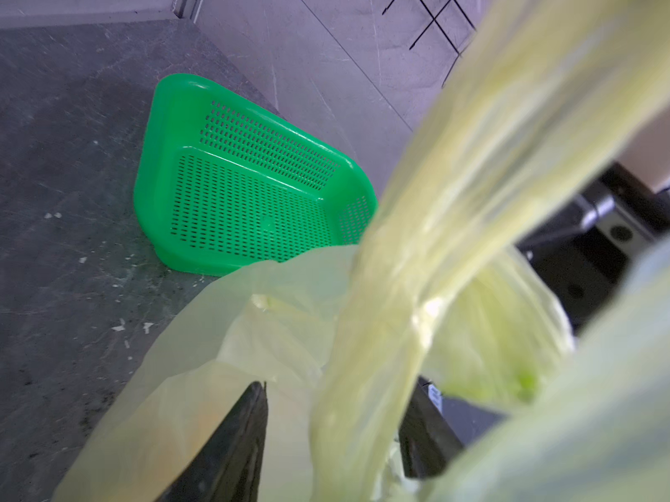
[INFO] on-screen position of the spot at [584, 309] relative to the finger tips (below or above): above
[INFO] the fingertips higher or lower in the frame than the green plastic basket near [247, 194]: lower
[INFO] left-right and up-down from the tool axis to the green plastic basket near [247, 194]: 13.7 cm left, 5.6 cm down
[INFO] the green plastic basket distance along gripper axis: 38.1 cm
